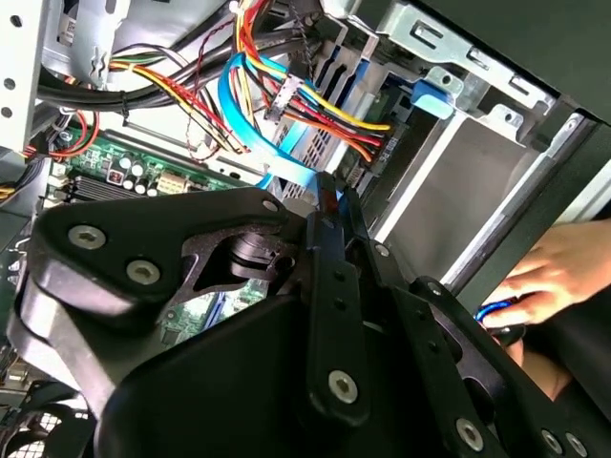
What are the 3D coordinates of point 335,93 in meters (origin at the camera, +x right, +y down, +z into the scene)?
(0.017, -0.072, 0.202)

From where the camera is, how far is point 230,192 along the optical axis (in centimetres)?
10.9

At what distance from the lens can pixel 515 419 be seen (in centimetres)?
8.5

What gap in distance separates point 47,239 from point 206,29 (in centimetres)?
23.7

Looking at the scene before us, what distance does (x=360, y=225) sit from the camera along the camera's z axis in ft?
0.45

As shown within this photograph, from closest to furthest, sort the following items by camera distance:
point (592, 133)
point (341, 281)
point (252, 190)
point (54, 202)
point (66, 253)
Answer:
point (66, 253)
point (341, 281)
point (252, 190)
point (592, 133)
point (54, 202)

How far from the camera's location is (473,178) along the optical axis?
22.4 cm

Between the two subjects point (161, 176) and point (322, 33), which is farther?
point (161, 176)

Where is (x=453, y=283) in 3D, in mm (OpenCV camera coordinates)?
(78, 29, 195)

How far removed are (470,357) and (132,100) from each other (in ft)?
0.75

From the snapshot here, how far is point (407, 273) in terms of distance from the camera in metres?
0.26

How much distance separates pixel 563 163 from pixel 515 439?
0.416ft

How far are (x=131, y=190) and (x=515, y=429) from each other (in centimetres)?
28.7

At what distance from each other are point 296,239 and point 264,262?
0.01 m

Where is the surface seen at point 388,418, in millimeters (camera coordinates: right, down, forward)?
(16, 36, 71)

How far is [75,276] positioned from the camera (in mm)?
65

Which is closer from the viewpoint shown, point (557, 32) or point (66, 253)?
point (66, 253)

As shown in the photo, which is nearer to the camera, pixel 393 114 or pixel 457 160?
pixel 393 114

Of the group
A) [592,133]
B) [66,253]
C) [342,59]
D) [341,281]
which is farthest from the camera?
[342,59]

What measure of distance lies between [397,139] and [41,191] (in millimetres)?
285

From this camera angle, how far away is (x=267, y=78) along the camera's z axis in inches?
5.82

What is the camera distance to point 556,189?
16.7 cm

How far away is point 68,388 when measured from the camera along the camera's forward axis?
0.33 metres
